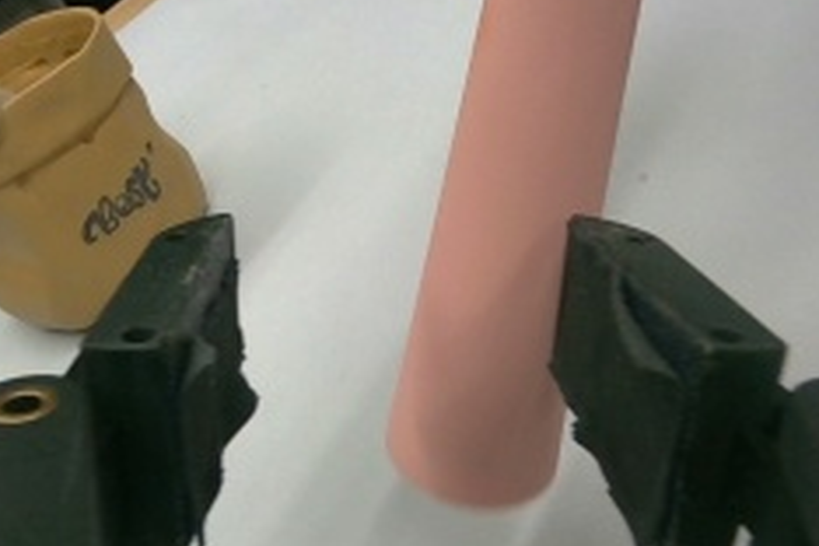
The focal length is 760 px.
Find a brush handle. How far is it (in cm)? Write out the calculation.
Pixel: (537, 152)
Endpoints: (444, 175), (602, 204)
Size in the image = √((602 - 444)² + (204 - 175)²) = 161 px
Actual size ≈ 2.9 cm
Distance = focal length · actual size / size in the image = 760 · 2.9 / 161 = 13.7 cm
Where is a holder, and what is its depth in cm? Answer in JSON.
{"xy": [54, 176], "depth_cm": 22.6}
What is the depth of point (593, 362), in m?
0.098
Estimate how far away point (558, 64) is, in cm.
13.3
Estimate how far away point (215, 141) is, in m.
0.322
